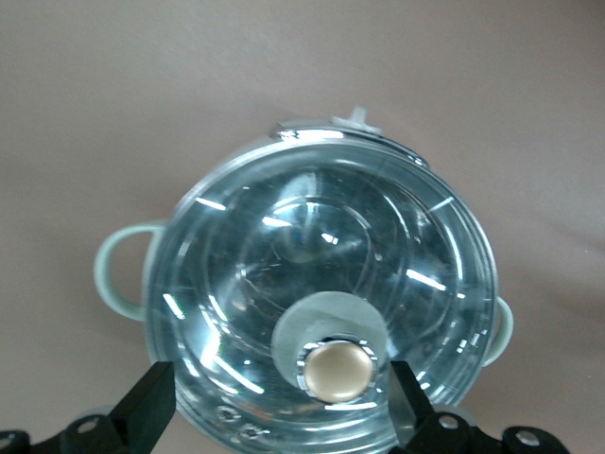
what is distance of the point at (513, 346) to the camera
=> 43.5cm
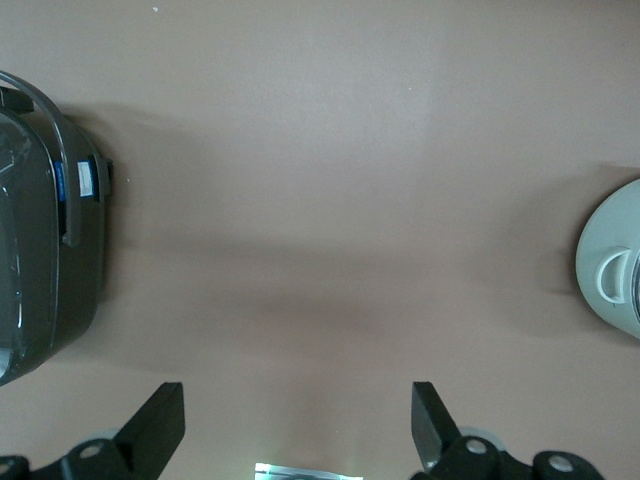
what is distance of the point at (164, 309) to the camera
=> 63.1cm
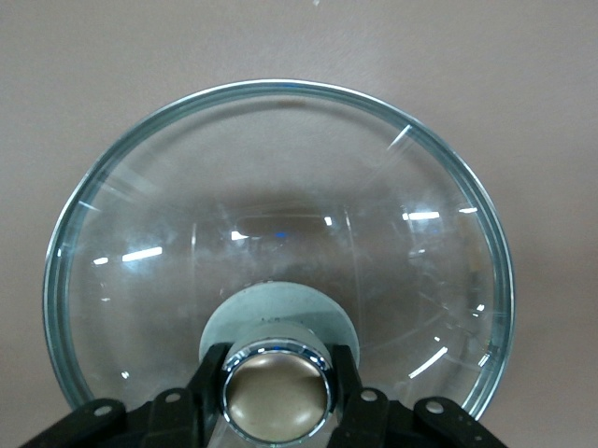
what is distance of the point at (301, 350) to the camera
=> 13.0cm
